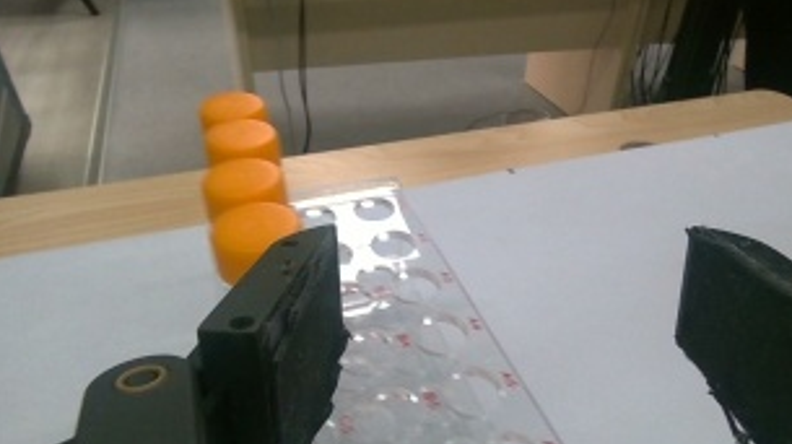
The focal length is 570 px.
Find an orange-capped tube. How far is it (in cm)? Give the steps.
Position in the image: (242, 180)
Opposite edges: (204, 192), (281, 178)
Size in pixels = √((281 − 204)² + (192 − 178)²) = 78 px
True size ≈ 1.9 cm
Depth = focal length × true size ÷ size in pixels = 570 × 1.9 ÷ 78 = 13.9 cm
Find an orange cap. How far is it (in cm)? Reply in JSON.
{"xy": [253, 224], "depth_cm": 12.7}
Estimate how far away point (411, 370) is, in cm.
16.8
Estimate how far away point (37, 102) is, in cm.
195.7
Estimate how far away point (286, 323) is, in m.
0.077
